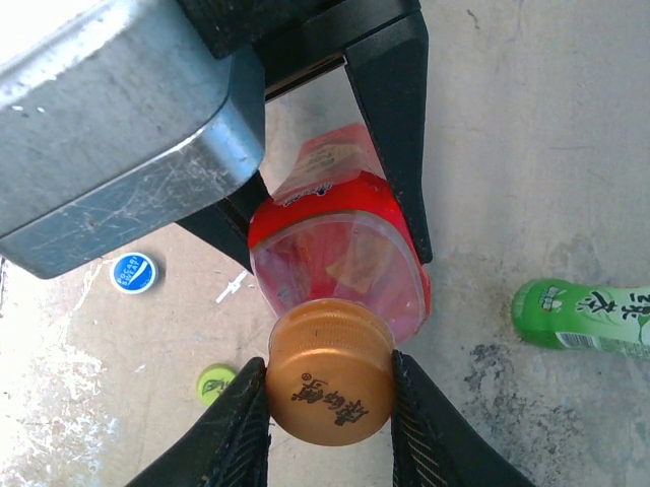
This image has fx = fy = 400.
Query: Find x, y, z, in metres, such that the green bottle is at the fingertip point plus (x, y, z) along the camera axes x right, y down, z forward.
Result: 0.197, 0.029, 0.240
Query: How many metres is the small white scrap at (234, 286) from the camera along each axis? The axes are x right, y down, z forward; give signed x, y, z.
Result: -0.070, 0.035, 0.308
